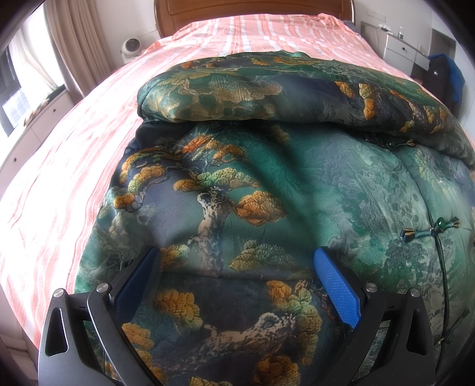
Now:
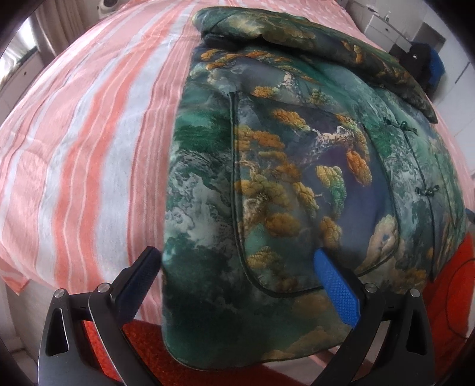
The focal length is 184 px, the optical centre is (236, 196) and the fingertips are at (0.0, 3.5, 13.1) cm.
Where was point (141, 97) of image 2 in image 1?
[78, 217]
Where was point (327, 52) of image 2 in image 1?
[308, 114]
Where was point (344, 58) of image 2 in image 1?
[341, 116]
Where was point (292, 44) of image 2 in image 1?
[238, 117]
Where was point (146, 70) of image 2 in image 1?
[92, 172]
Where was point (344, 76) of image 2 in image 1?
[342, 156]
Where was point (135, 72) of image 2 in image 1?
[85, 173]
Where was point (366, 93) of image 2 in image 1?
[378, 185]
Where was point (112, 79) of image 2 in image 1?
[71, 177]
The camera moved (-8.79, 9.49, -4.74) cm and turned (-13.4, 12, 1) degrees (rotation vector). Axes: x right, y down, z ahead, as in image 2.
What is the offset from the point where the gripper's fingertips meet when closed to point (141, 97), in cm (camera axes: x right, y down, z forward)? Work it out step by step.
Match in image 1: (78, 217)
Lens distortion: too large to triangulate
Depth by eye ≈ 14.5 cm
Right of the camera ≈ -9.3 cm
Down from the camera ≈ -9.8 cm
Offset = (right, down, depth) - fingertips = (-9.3, -9.8, 14.5) - (0.0, 3.5, 13.1) = (-9.3, -13.3, 1.4) cm
Would the fingertips close on that exact spot? no
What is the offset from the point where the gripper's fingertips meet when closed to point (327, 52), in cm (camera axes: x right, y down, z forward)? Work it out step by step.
Match in image 1: (308, 114)
Lens distortion: too large to triangulate
Depth by eye ≈ 15.9 cm
Right of the camera ≈ 11.8 cm
Down from the camera ≈ -18.5 cm
Offset = (right, down, depth) - fingertips = (11.8, -18.5, 15.9) - (0.0, 3.5, 13.1) = (11.8, -22.0, 2.8) cm
Would the fingertips close on that exact spot? no
